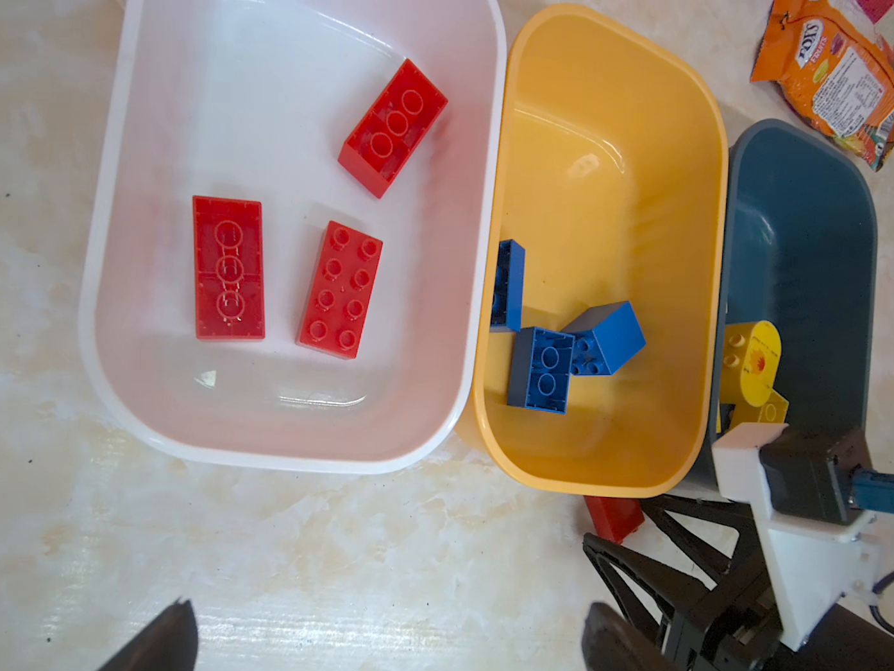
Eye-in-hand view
Prompt: Looking at this frame, how far are the fingertips from the white tub located at (x=289, y=464)?
1) 2.2 inches
2) 3.8 inches
Response: 2

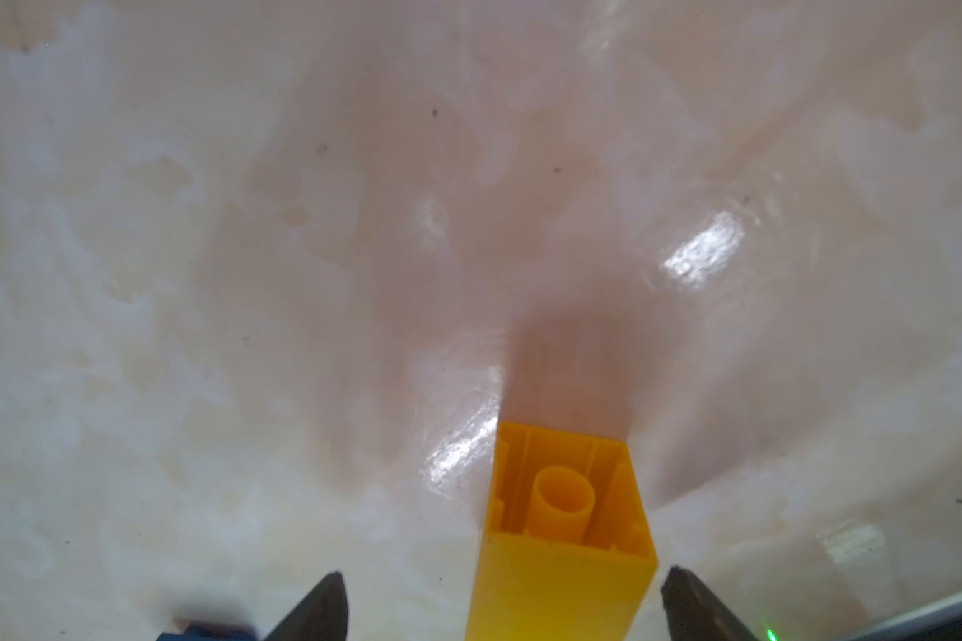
Prompt: Looking at this frame, how far are the fingertips from the yellow lego located at (x=555, y=607)?
1) 1.5 inches
2) 0.7 inches
3) 0.3 inches
Response: 2

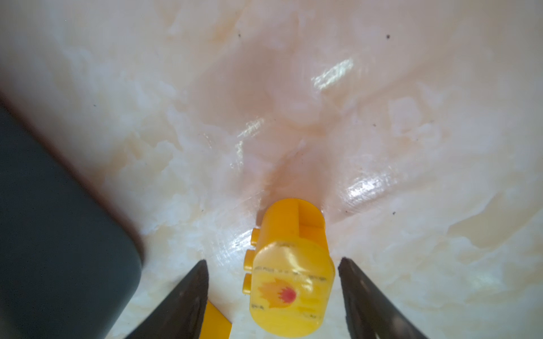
Prompt: Looking at this frame, how far are the fingertips from the dark blue-grey tub located at (x=59, y=234)?
1) 8.5 inches
2) 17.5 inches
3) 2.0 inches
4) 4.1 inches
Response: 4

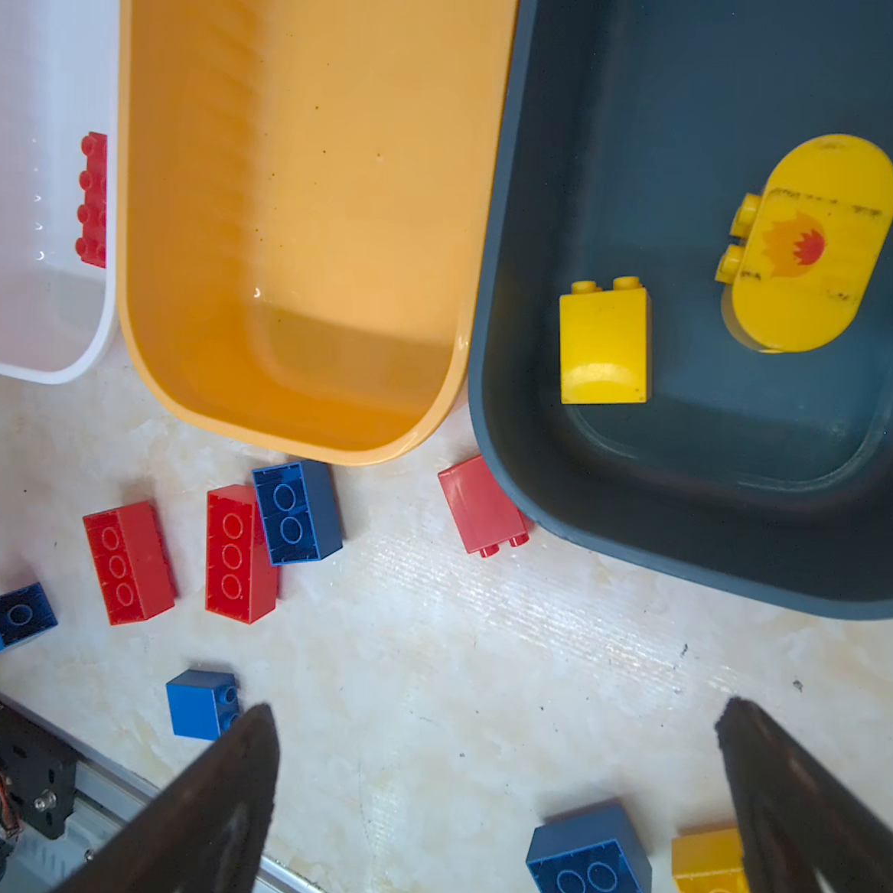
Prompt: Looking at this frame, how far are the fingertips from the dark tub located at (x=712, y=445)?
1) 6.1 inches
2) 9.7 inches
Response: 1

